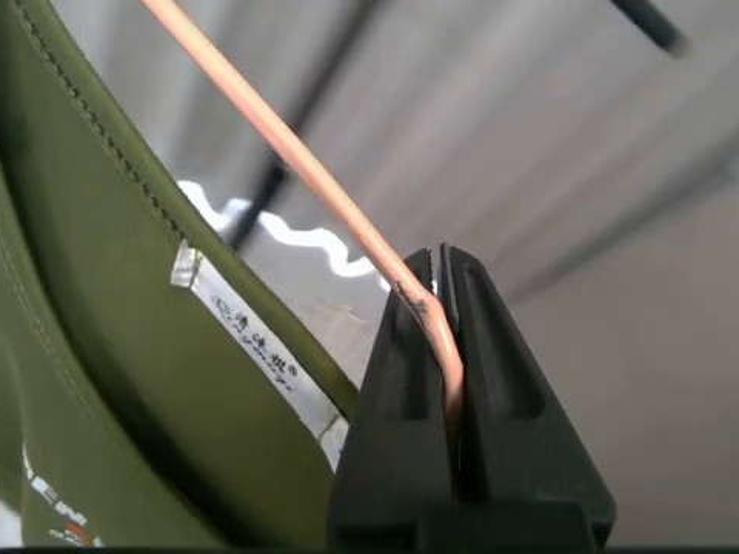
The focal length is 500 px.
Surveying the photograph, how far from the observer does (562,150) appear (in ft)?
4.373

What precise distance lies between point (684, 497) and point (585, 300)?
1.876 feet

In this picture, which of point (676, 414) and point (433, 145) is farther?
point (433, 145)

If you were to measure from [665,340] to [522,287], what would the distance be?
553mm

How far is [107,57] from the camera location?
1172 millimetres

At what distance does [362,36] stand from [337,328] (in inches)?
25.62

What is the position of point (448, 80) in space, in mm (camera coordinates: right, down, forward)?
(191, -476, 1194)

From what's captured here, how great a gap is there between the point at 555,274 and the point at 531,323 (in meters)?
0.175

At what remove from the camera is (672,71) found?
112.9 cm

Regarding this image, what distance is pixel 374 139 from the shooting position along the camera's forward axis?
134.3 cm

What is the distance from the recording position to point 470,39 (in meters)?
1.114

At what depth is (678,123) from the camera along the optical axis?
1.239 metres

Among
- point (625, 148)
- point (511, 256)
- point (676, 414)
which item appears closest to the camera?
point (676, 414)

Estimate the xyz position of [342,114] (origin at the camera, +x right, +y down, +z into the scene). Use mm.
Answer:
(-71, -418, 1280)

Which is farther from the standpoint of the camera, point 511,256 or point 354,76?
point 511,256

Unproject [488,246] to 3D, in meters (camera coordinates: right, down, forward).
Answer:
(0.400, -0.102, 1.662)

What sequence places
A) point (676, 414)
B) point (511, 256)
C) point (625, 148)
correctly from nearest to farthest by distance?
1. point (676, 414)
2. point (625, 148)
3. point (511, 256)

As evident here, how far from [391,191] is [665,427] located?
941 millimetres

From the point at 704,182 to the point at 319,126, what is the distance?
1016 mm

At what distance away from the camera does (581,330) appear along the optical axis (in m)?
1.383

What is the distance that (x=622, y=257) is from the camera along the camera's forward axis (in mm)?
1361

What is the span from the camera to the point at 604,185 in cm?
142.3

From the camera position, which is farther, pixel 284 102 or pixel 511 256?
pixel 511 256
